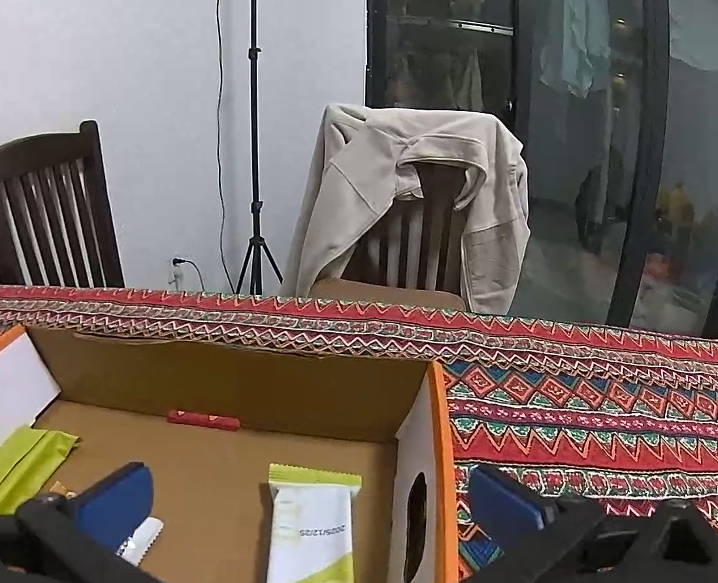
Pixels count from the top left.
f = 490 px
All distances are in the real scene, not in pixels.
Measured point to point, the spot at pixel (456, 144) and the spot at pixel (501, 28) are 98.9 centimetres apart.
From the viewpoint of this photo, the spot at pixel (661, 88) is 155.3 centimetres away.
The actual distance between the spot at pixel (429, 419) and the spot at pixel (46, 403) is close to 30.0 centimetres.
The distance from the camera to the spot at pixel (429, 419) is 26.5 centimetres.
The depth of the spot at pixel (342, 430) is 32.8 centimetres.
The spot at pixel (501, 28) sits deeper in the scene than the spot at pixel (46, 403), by 134.5 centimetres.
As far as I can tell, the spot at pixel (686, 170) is 171.4 centimetres from the camera.
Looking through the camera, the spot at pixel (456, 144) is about 108.2 centimetres away.
